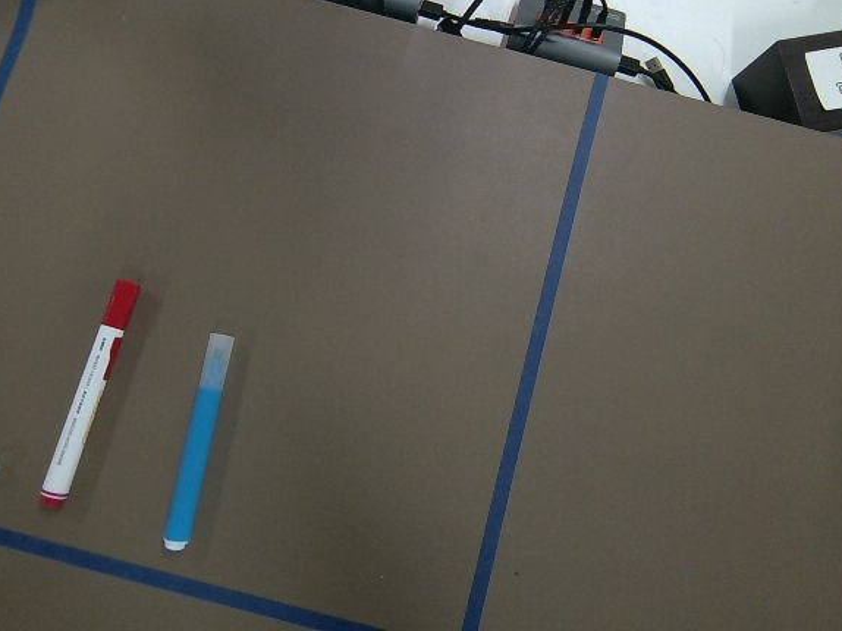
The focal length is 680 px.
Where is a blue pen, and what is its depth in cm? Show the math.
Position in the image: (181, 520)
Endpoints: (174, 549), (222, 334)
Apparent size = sqrt((222 - 174)^2 + (549 - 334)^2) = 220 px
True size ≈ 13.3 cm
Depth = focal length * true size / apparent size = 680 * 13.3 / 220 = 41.1 cm
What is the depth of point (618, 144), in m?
0.48
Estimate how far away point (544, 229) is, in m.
0.47
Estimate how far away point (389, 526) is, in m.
0.43
